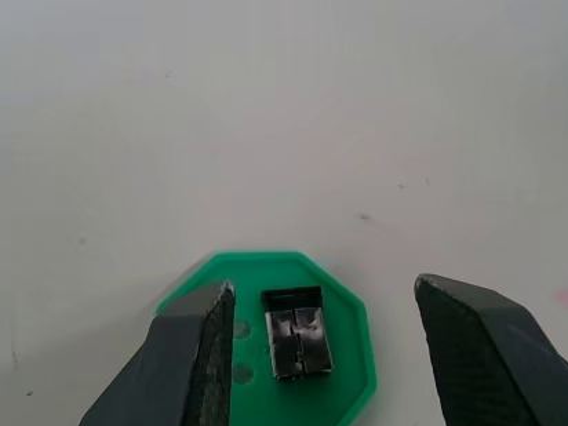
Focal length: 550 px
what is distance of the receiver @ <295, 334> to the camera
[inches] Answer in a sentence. In this image, the depth of the receiver @ <295, 334> is roughly 4.5 in.
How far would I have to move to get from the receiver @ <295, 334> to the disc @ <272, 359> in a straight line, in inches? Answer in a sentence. Going straight from the receiver @ <295, 334> to the disc @ <272, 359> covers 0.3 in.
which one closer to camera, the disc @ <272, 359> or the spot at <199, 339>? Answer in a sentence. In the depth comparison of the disc @ <272, 359> and the spot at <199, 339>, the closer one is the spot at <199, 339>.
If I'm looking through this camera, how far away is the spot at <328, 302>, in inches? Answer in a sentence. The spot at <328, 302> is at a depth of 4.8 in.
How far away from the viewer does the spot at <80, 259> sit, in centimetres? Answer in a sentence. In camera coordinates, the spot at <80, 259> has a depth of 12.5 cm.
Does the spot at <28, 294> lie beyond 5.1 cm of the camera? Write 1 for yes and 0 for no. 1
